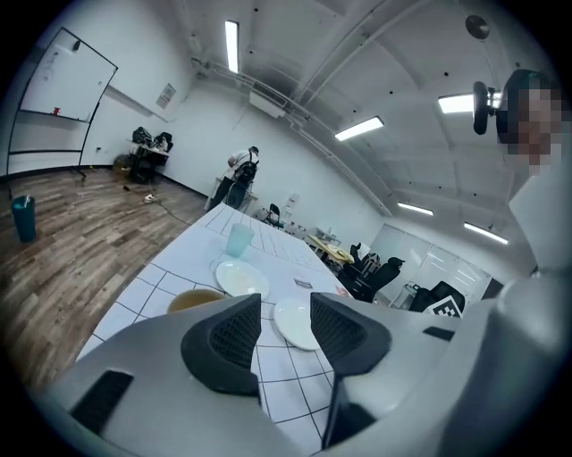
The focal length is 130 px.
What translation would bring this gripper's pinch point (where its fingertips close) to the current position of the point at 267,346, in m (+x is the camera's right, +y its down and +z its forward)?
(-0.044, 0.172, 0.096)

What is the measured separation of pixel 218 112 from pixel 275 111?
1.616m

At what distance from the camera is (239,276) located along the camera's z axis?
0.356m

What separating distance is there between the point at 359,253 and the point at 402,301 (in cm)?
236.2

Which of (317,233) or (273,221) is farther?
(317,233)

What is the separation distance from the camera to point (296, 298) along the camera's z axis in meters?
0.401

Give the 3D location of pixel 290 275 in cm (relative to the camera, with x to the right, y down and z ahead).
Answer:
(1.8, 19.2, 53.0)

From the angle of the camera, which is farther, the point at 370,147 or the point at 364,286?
the point at 370,147

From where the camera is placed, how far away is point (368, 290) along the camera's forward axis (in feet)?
5.099

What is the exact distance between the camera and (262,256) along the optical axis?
55.4 cm

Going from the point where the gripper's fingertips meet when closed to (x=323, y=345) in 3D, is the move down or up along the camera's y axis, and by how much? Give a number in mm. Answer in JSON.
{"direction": "down", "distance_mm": 28}

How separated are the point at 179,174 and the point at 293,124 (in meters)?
3.388

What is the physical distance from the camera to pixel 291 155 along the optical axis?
3704mm

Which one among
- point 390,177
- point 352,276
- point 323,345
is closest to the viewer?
point 323,345

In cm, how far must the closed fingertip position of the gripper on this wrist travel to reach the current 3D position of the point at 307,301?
36.4

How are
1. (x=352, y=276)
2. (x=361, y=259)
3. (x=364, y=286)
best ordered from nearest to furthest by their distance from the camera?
(x=364, y=286)
(x=352, y=276)
(x=361, y=259)

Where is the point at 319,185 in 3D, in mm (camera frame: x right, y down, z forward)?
(1063, -1387, 4166)

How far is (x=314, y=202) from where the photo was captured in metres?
4.277

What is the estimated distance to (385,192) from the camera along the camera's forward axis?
452.0 centimetres

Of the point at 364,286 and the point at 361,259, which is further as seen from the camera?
the point at 361,259

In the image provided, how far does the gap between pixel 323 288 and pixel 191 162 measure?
4228 mm

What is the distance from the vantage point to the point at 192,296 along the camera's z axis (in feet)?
0.592

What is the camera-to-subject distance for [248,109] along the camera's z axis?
301.4 centimetres

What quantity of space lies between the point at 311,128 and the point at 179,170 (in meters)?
3.871

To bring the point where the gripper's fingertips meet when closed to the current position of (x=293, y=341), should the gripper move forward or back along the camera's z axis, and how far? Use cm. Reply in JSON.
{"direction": "forward", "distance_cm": 12.4}

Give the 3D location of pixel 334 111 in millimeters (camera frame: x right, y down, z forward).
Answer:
(1242, -3027, 2720)

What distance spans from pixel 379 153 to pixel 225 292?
194.72 inches
